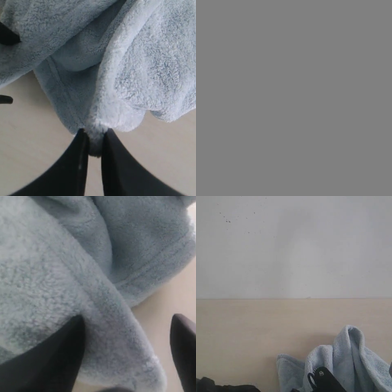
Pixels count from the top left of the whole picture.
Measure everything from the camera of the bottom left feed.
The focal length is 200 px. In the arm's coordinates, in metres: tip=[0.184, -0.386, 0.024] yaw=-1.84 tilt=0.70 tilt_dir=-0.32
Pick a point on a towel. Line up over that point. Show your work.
Towel: at (55, 269)
Where the gripper would land: (130, 338)
Offset right in the image ≈ -0.041 m
Offset up in the image ≈ 0.033 m
Image right, in the arm's axes = (cos(yaw), sin(yaw)) = (cos(-1.84), sin(-1.84)) = (-0.266, -0.964)
Image up, in the arm's axes = (-sin(yaw), cos(yaw)) = (0.964, -0.266)
Move = offset right * image right + offset up * image up = -0.041 * (-0.266, -0.964) + 0.033 * (0.964, -0.266) = (0.043, 0.031) m
New position = tip + move = (0.184, -0.386) + (0.043, 0.031) = (0.227, -0.355) m
Length of the move = sqrt(0.043^2 + 0.031^2) = 0.053 m
Lined up before the move (within 0.02 m)? 0.053 >= 0.02, so no
